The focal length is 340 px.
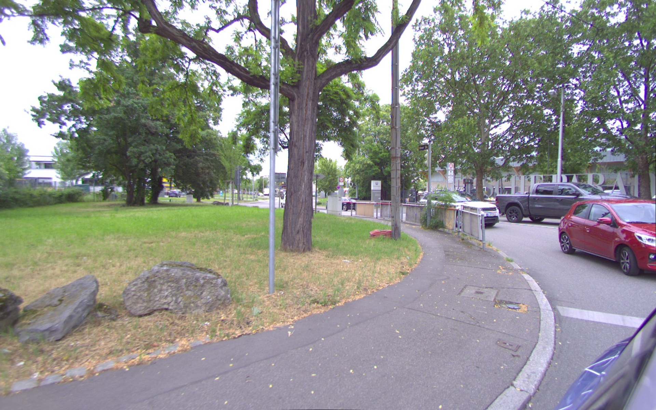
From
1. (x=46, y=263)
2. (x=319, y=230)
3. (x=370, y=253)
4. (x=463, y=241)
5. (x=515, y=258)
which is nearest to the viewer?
(x=46, y=263)

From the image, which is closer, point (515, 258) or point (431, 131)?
point (515, 258)

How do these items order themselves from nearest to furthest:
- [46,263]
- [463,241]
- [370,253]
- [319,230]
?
[46,263], [370,253], [463,241], [319,230]

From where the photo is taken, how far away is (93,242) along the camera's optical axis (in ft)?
26.4

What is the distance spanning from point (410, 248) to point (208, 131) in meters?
22.5

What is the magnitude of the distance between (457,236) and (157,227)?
32.3ft

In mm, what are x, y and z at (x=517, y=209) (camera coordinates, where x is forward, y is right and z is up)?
(16971, 9715, -418)

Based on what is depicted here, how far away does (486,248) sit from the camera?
30.8 feet

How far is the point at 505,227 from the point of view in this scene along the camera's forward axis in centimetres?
1467

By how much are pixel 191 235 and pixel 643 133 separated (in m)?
26.8

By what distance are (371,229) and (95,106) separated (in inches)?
337

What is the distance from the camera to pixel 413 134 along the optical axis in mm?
38969

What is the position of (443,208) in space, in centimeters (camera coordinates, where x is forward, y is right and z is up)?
(1346, 476, -28)

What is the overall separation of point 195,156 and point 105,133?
636cm

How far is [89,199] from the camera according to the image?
35.0 meters

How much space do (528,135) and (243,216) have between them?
95.4ft

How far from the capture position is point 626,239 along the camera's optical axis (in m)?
6.94

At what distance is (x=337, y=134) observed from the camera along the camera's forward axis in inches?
643

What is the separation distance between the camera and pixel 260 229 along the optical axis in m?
11.3

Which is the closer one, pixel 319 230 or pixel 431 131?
pixel 319 230

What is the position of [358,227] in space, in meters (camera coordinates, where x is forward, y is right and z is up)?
(12.00, 1.23, -0.90)

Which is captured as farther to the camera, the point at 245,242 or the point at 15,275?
the point at 245,242

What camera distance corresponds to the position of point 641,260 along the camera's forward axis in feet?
21.8
